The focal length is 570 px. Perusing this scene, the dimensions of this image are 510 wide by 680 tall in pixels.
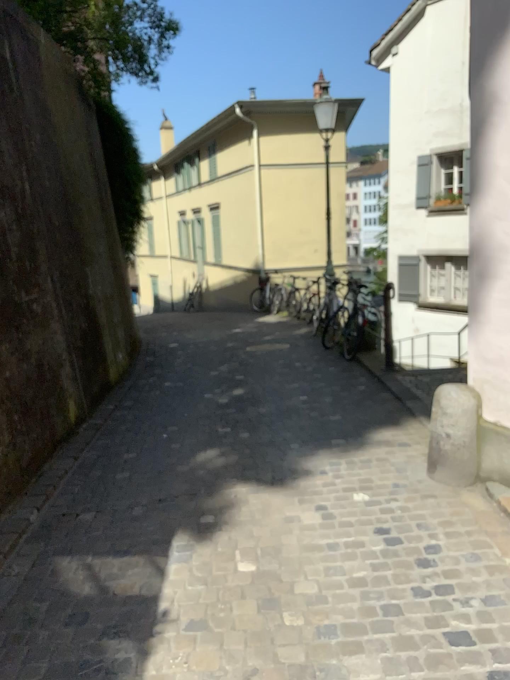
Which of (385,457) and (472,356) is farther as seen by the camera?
(385,457)

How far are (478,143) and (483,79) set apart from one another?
0.32 metres

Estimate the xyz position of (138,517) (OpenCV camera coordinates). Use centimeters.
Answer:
(-65, 100, 318)

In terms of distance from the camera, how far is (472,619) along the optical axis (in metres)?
2.14

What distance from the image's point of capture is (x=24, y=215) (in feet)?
14.4

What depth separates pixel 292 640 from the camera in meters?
2.10

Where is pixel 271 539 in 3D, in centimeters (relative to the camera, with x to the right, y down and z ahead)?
(7, 99, 282)

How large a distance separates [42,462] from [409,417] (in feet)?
9.24

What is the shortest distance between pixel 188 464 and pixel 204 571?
138 centimetres

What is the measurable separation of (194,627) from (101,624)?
1.25 feet

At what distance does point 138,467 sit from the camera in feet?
13.0

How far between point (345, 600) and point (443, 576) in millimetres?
446

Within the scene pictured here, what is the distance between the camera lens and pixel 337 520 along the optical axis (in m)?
2.95

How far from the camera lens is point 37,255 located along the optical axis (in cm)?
464

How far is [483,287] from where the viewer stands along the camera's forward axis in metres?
3.08

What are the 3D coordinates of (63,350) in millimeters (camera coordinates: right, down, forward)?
(-1632, 107, 4867)

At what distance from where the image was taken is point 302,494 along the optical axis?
3.30 metres

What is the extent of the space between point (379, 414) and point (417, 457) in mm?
1011

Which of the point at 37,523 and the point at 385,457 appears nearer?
the point at 37,523

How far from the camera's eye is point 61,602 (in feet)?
8.02
